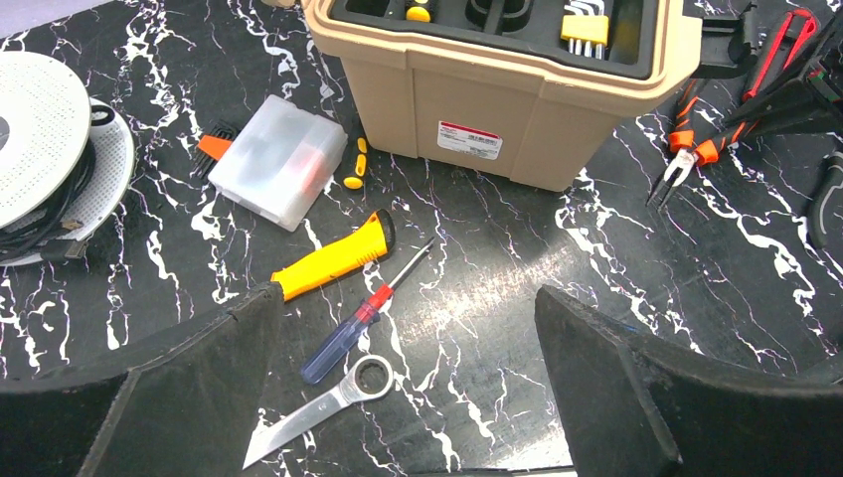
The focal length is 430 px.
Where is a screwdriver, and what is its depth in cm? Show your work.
Location: (335, 348)
Endpoints: (304, 379), (431, 248)
Span in the image = √((431 − 304)² + (379 − 248)²) = 182 px
Physical span ≈ 15.7 cm
Distance from the camera = focal length × physical span / span in the image = 430 × 15.7 / 182 = 37.1 cm
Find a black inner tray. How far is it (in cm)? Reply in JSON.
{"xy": [624, 34], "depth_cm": 28.7}
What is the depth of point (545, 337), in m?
0.14
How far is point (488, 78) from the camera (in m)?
0.27
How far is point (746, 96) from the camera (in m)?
0.44
